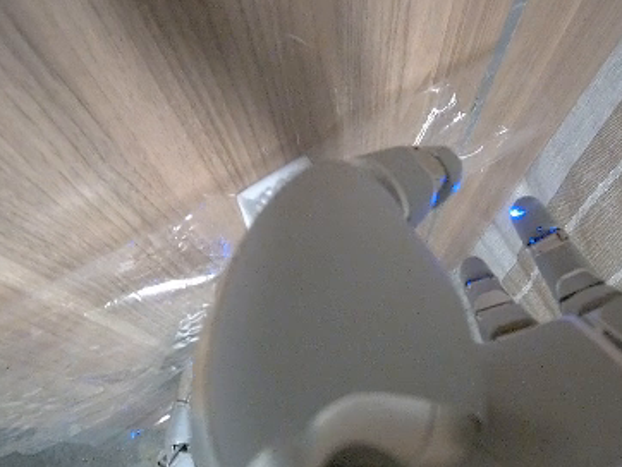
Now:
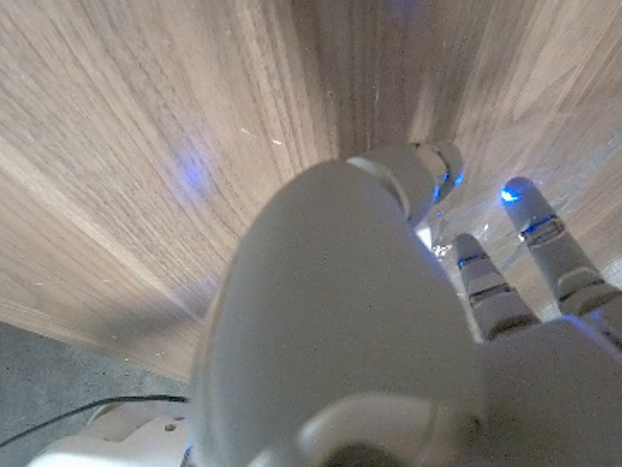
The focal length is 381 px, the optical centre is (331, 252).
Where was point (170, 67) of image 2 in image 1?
[137, 164]
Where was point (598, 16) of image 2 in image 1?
[433, 28]
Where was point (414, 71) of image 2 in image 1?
[316, 105]
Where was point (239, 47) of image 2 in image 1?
[185, 133]
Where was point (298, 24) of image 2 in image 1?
[225, 105]
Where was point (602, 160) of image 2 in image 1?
[476, 116]
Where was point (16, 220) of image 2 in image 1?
[24, 325]
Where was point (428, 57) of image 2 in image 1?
[323, 93]
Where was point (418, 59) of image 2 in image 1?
[316, 97]
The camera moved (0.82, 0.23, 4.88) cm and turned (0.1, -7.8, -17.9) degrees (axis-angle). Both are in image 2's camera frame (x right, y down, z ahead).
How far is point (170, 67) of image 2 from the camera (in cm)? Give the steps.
Match in image 1: (137, 164)
Lens distortion: small, but non-square pixels can throw off triangulation
Depth by eye: about 13.8 cm
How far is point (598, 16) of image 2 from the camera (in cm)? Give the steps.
Match in image 1: (433, 28)
Lens distortion: small, but non-square pixels can throw off triangulation
Depth by eye: about 17.1 cm
